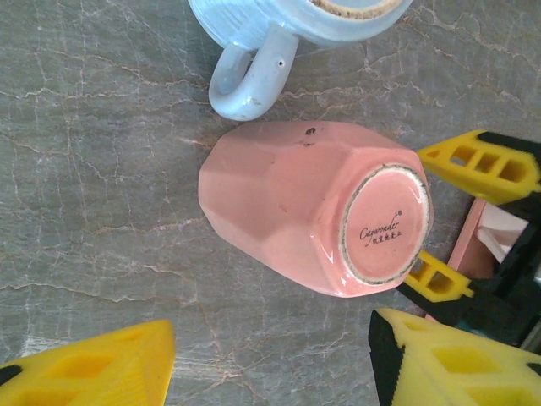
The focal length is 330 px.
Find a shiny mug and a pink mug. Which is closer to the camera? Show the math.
Shiny mug: pixel (269, 27), depth ≈ 13.5 cm
Pink mug: pixel (325, 200), depth ≈ 11.5 cm
Compare the depths: 11.5 < 13.5
Closer: pink mug
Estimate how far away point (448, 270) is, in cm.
16.6
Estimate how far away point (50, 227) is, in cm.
17.3
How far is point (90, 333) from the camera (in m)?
0.192
